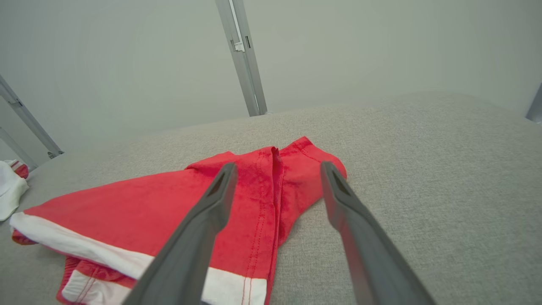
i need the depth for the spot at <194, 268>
About 6.1 centimetres
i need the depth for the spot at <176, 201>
About 22.8 centimetres
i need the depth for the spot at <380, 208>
About 20.3 centimetres
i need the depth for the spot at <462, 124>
About 29.2 centimetres
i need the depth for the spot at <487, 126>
About 28.0 centimetres
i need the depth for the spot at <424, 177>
About 22.4 centimetres
